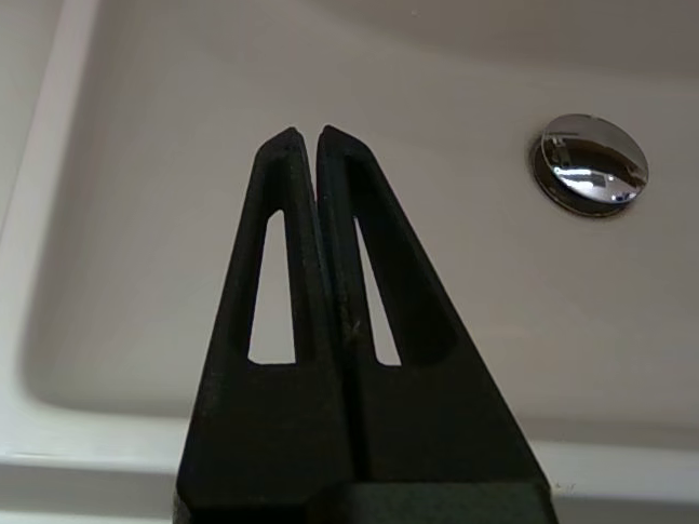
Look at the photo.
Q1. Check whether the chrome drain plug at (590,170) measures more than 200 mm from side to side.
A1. Nope

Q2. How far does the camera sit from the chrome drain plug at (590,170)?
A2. The chrome drain plug at (590,170) sits about 0.428 m away.

